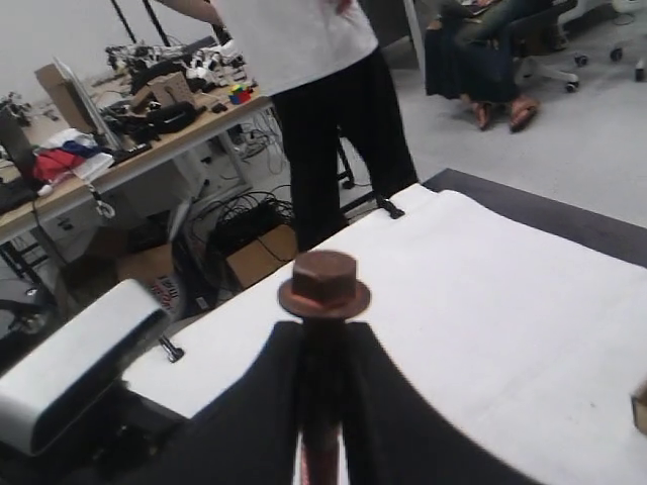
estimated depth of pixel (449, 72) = 2.7 meters
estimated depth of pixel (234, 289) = 2.1 meters
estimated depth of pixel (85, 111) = 1.9 meters
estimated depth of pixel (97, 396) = 0.2 meters
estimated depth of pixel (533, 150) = 2.3 meters
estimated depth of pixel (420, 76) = 3.7 meters
